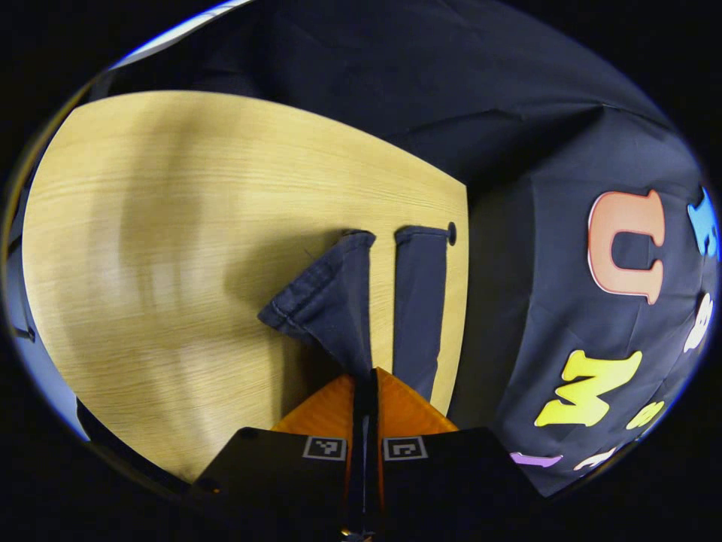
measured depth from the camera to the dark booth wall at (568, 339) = 16.6 inches.
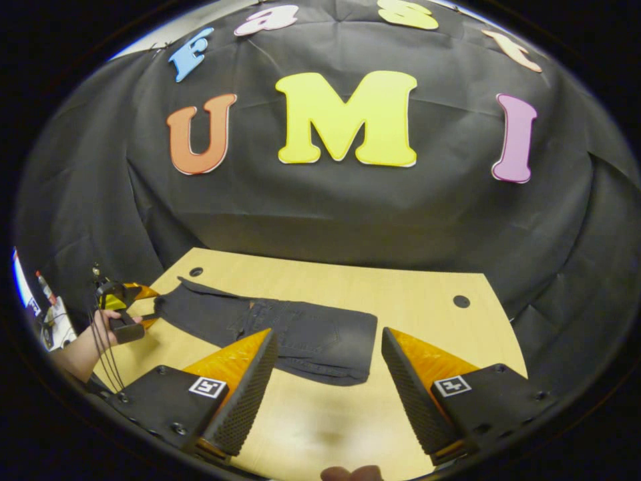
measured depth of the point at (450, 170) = 17.9 inches.
